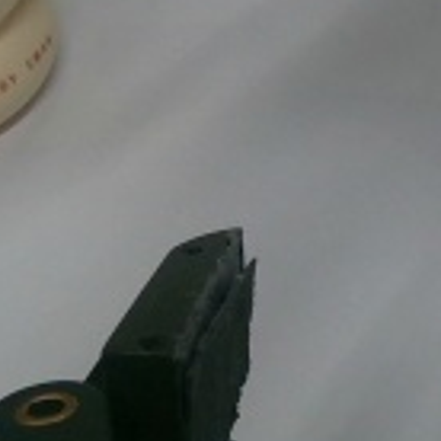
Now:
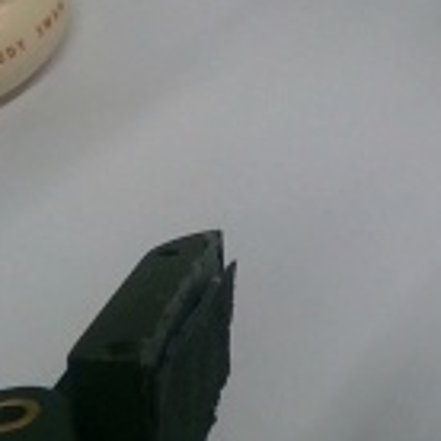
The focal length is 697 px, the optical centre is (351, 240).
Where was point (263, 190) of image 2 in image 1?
[249, 209]
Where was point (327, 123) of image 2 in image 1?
[309, 142]
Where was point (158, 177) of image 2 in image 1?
[148, 201]
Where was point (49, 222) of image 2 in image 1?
[45, 248]
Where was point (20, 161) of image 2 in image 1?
[15, 190]
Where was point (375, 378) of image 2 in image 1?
[362, 386]
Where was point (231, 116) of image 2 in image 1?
[216, 139]
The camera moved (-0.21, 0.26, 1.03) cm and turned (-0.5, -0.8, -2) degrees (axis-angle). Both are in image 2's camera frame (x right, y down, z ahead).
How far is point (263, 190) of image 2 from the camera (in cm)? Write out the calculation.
In image 1: (249, 209)
Lens distortion: small
With the camera's turn undone = (249, 209) rotated by (0.5, 0.8, 2) degrees = (260, 200)
Parallax in y = 200 - 190 = 10 px
Pixels from centre = 200 - 240 = -40 px
Depth = (focal length * move down - pixels from centre * move ahead) / parallax = (697 * 0.26 - (-40) * 1.03) / 10 = (181.22 - (-41.2)) / 10 = 222.42 / 10 = 22.2 cm
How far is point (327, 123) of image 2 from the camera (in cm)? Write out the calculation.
In image 1: (309, 142)
Lens distortion: small
With the camera's turn undone = (309, 142) rotated by (0.5, 0.8, 2) degrees = (322, 135)
Parallax in y = 135 - 123 = 12 px
Pixels from centre = 135 - 240 = -105 px
Depth = (focal length * move down - pixels from centre * move ahead) / parallax = (697 * 0.26 - (-105) * 1.03) / 12 = (181.22 - (-108.15)) / 12 = 289.37 / 12 = 24.1 cm
